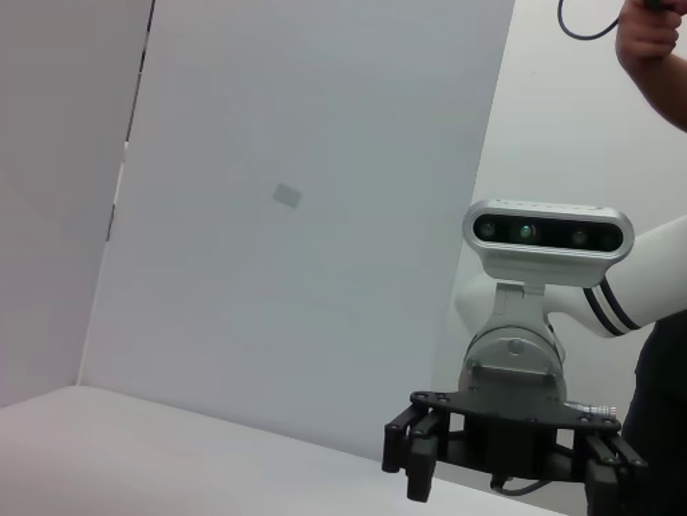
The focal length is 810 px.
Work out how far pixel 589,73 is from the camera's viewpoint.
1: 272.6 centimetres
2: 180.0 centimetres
2
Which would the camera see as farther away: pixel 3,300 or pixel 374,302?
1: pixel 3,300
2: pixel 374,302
2
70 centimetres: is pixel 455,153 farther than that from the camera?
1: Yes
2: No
1
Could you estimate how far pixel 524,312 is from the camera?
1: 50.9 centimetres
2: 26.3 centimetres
1
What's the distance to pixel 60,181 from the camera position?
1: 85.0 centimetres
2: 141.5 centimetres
1
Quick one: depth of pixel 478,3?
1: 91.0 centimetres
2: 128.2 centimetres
1
